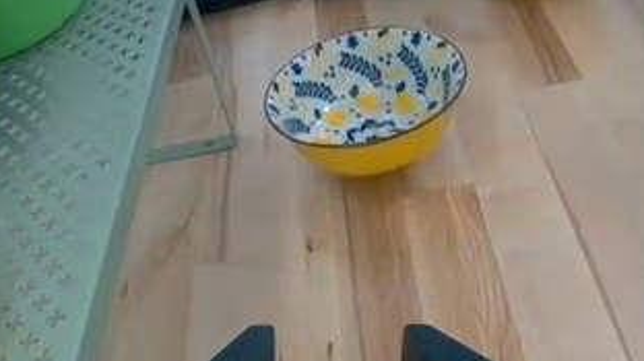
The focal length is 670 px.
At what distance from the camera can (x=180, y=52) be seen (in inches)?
23.80

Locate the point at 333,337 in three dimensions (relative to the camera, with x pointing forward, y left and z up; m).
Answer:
(0.348, -0.006, -0.083)

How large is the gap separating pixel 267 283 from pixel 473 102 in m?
0.193

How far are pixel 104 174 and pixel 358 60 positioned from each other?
0.235 metres

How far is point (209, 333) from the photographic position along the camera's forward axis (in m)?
0.366

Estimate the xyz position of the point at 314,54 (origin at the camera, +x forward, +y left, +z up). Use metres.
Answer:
(0.452, 0.006, 0.082)

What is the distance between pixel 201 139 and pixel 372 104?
0.130 meters

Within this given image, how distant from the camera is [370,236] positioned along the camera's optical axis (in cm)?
39.5

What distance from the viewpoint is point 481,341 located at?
32.8 cm

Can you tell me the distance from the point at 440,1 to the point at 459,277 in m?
0.289

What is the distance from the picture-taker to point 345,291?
36.8cm

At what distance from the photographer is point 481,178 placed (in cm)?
41.1

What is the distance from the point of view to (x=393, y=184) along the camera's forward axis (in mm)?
422

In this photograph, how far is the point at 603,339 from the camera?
316mm

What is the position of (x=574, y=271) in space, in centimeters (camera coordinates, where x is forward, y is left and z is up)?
(34.8, -12.9, -4.7)

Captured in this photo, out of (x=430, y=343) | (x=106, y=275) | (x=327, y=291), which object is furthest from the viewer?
(x=327, y=291)

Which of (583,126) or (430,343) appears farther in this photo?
(583,126)

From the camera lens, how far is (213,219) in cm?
43.4

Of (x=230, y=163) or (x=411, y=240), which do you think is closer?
(x=411, y=240)

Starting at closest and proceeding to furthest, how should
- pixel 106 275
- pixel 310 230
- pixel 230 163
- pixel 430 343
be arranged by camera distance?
pixel 430 343 → pixel 106 275 → pixel 310 230 → pixel 230 163

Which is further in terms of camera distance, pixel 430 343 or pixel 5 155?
pixel 5 155

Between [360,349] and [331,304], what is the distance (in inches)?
1.37

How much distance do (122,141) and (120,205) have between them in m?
0.038
